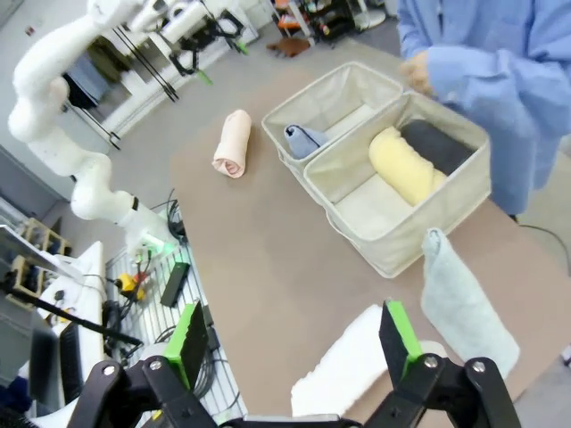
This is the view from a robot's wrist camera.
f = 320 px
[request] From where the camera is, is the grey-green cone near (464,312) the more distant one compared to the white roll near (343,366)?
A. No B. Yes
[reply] A
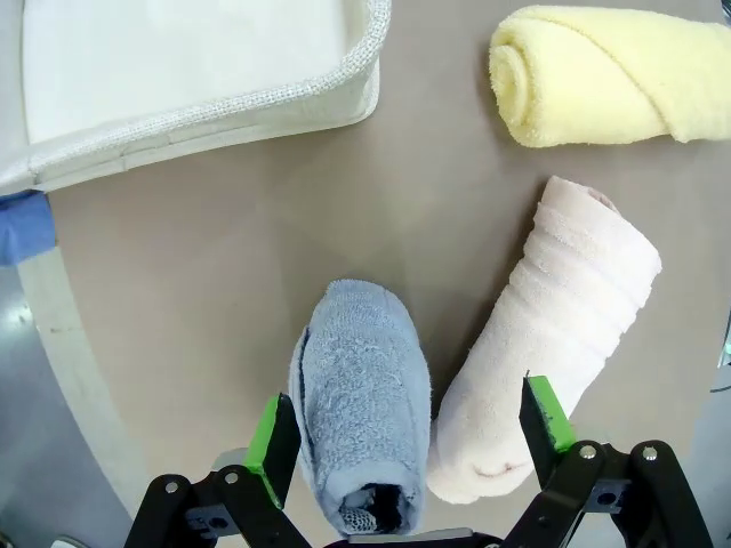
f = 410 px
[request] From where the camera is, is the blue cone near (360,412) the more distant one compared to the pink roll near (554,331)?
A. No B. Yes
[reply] A
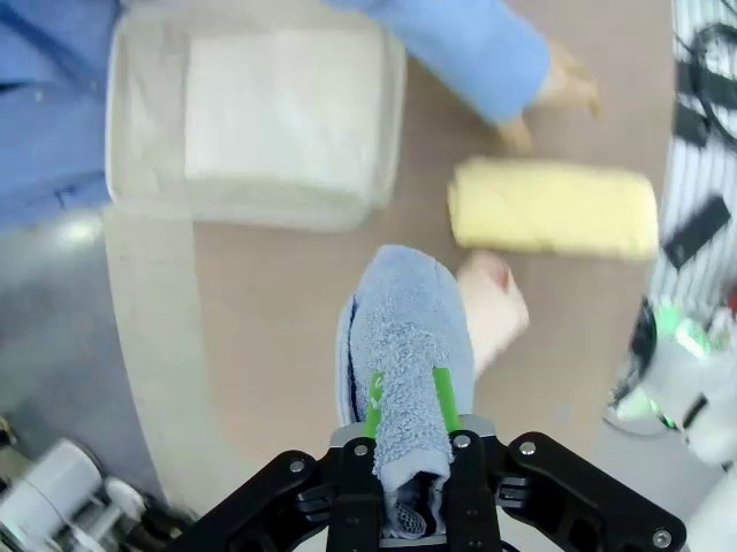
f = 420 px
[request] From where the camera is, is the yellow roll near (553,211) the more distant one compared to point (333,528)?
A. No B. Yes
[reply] B
